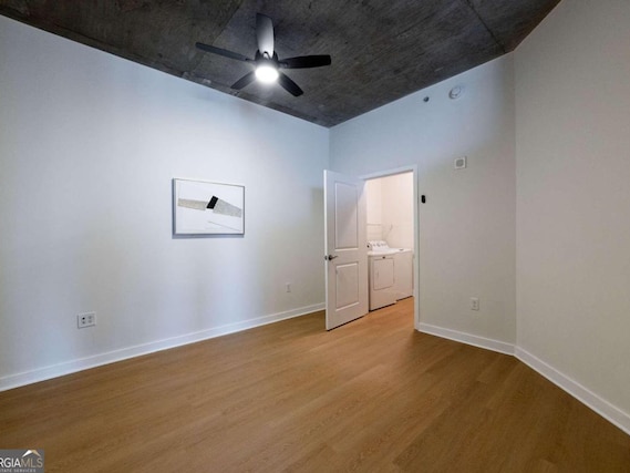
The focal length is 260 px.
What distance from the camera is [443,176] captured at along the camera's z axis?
283 cm

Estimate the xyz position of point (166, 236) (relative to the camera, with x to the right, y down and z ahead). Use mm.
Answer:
(-1529, 2, 2778)

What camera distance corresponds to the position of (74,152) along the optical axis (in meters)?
2.35

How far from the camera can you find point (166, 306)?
2.77 m

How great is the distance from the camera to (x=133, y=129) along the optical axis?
2604mm

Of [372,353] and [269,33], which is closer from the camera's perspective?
[269,33]

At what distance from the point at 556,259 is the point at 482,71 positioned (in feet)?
6.41

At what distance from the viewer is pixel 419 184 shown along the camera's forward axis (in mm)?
3038

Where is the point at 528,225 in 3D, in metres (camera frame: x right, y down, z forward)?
(1.89, -0.10, 2.18)

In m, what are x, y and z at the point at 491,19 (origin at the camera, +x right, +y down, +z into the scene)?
(1.40, -1.72, 1.98)

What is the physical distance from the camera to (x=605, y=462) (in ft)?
4.03

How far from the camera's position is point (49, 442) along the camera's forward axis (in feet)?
5.08

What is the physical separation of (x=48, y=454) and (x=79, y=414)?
348mm

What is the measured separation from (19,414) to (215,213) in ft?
6.77

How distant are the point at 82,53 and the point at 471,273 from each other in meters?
4.18

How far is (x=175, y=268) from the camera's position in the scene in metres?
2.83

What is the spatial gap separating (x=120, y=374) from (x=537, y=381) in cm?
339

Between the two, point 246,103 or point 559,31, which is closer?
point 559,31

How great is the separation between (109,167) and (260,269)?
1860 millimetres

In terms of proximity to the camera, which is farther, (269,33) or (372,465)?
(269,33)

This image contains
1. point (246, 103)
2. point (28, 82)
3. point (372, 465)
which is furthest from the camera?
point (246, 103)

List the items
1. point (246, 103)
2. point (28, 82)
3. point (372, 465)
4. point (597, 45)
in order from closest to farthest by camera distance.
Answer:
point (372, 465) → point (597, 45) → point (28, 82) → point (246, 103)

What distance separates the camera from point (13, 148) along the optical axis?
7.03 ft
